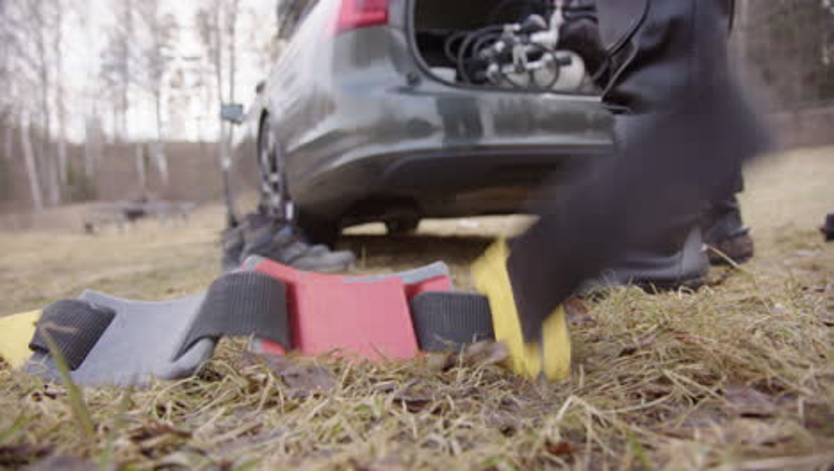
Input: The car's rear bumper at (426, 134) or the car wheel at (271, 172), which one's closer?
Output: car's rear bumper
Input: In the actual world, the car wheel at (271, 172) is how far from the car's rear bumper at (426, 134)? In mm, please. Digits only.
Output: 1490
